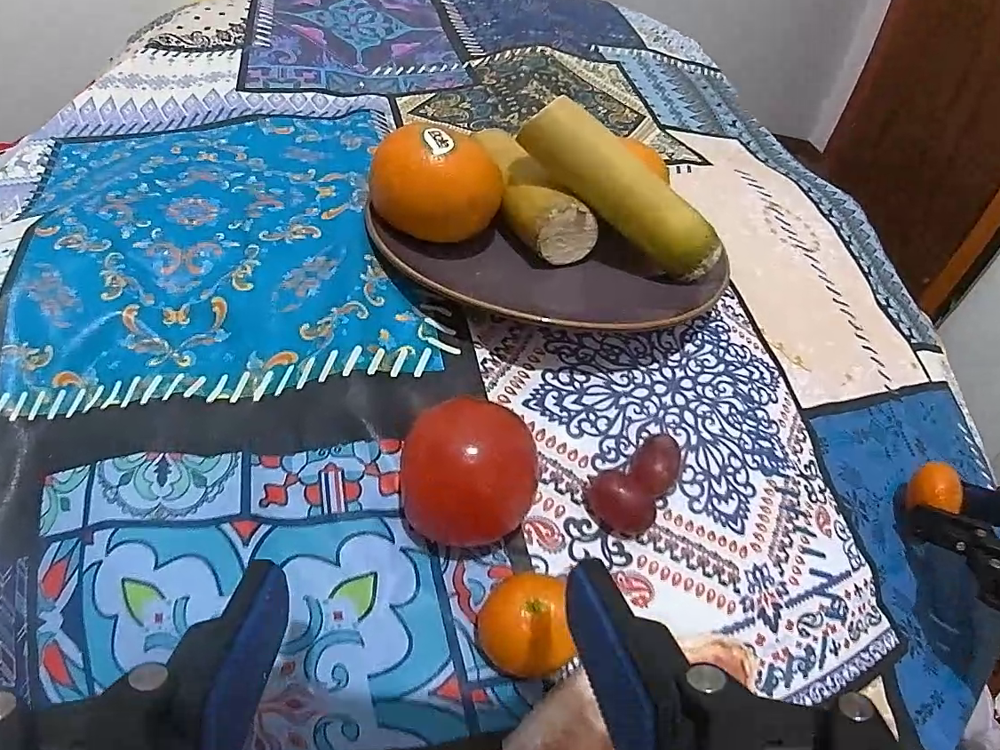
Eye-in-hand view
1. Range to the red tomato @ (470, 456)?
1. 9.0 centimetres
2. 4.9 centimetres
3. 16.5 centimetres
3. 16.5 centimetres
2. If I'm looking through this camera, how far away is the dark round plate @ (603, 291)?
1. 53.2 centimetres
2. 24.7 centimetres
2. 24.7 centimetres
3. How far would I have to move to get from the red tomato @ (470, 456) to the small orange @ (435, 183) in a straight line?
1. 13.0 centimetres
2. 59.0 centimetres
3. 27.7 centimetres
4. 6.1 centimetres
1. 13.0 centimetres
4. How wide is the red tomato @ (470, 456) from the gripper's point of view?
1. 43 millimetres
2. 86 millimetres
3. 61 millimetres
1. 43 millimetres
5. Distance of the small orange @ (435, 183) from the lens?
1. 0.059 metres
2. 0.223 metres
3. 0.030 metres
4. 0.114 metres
2. 0.223 metres
